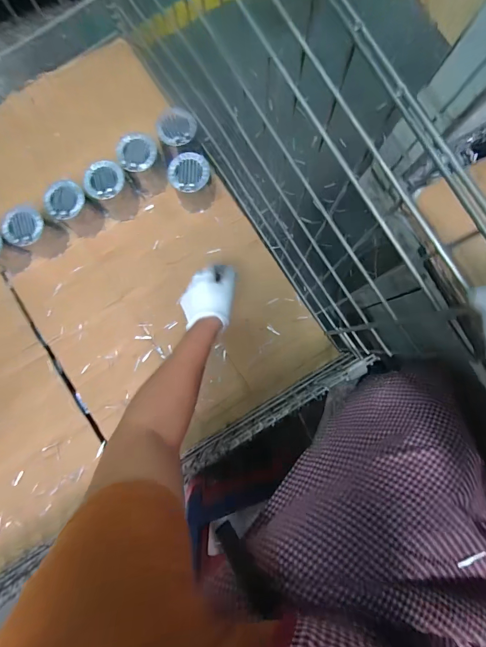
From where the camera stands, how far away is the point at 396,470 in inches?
17.77

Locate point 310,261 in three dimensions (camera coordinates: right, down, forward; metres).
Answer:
(0.198, -0.182, 1.019)

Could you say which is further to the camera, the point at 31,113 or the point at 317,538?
the point at 31,113

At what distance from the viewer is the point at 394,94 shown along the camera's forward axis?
21.8 centimetres

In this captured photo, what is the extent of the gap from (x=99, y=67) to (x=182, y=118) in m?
0.341

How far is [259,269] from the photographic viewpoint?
2.681 feet

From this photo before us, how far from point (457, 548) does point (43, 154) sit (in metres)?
1.158

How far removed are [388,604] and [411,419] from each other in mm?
229

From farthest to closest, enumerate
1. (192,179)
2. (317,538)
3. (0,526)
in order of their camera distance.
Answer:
(0,526), (192,179), (317,538)

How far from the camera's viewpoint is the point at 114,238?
845 millimetres

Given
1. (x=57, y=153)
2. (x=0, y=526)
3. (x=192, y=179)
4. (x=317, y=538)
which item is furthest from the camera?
(x=57, y=153)

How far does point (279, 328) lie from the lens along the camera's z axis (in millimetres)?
818

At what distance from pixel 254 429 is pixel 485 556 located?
34.7cm

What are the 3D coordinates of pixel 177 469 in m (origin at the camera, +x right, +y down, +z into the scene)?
(-0.069, 0.154, 0.365)

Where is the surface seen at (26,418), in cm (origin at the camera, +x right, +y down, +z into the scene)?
(-51.8, 22.7, 82.9)

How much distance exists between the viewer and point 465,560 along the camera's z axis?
0.435 metres

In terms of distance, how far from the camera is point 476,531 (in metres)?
0.431

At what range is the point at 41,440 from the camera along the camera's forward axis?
0.821m

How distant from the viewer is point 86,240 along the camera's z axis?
836 millimetres

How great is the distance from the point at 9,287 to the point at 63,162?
0.368 m

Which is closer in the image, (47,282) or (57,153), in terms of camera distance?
(47,282)

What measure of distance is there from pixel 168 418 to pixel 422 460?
1.090 ft

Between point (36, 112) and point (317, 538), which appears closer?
point (317, 538)
